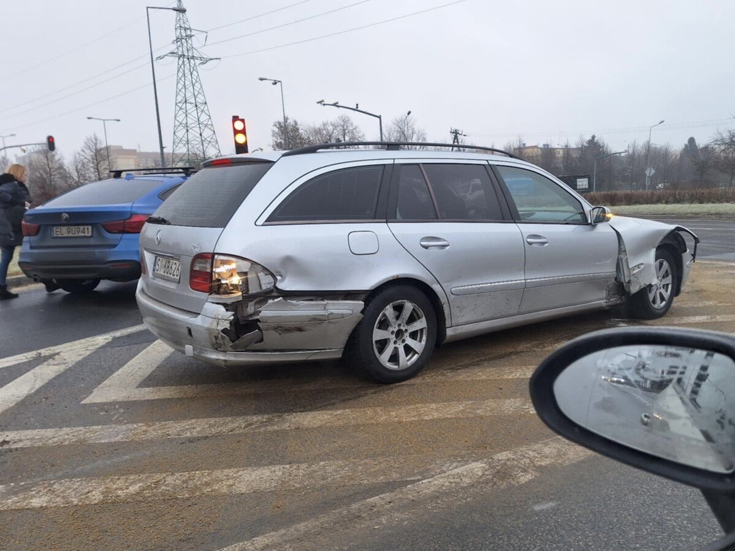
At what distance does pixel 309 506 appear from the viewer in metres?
2.69

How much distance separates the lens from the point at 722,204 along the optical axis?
103 feet

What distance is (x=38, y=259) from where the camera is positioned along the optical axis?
6.96 meters

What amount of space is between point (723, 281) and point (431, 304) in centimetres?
576

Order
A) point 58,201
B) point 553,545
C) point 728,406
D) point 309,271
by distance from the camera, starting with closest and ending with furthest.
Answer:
point 728,406 → point 553,545 → point 309,271 → point 58,201

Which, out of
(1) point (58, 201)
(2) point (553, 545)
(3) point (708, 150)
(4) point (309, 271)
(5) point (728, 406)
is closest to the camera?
(5) point (728, 406)

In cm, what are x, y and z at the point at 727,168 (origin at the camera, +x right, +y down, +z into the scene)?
(2814, -840, 4491)

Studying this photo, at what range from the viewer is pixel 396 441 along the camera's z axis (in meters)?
3.33

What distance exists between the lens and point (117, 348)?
542cm

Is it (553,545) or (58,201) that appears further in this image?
(58,201)

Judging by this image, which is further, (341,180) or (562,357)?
(341,180)

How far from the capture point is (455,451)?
126 inches

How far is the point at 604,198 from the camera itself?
4319cm

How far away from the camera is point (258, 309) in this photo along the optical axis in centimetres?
362

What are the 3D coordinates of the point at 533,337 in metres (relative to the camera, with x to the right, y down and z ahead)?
(1.56, 0.58, 5.41)

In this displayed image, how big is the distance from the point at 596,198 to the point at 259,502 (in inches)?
1811

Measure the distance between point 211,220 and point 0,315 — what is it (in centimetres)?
474

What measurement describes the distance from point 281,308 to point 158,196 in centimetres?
423

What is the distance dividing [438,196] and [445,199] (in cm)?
7

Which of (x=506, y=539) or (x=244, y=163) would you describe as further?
(x=244, y=163)

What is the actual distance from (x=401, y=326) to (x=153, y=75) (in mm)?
30233

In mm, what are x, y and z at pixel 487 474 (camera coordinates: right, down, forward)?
(613, 1020, 2949)

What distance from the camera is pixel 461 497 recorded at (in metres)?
2.73
